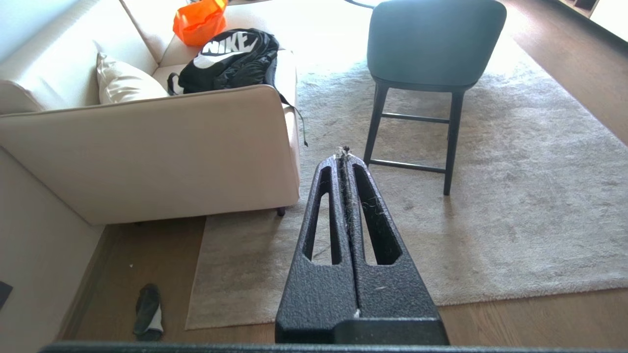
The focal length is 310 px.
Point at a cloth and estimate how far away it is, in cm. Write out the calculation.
Pixel: (148, 311)
Edges: (136, 312), (161, 312)
Size in the image = 161 - 136 = 25 px
Real size: about 8.5 cm
Distance from the camera = focal length * real size / size in the image = 310 * 8.5 / 25 = 105.4 cm
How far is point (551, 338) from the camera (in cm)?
98.9
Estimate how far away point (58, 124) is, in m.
0.88
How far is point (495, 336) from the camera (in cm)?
100.3
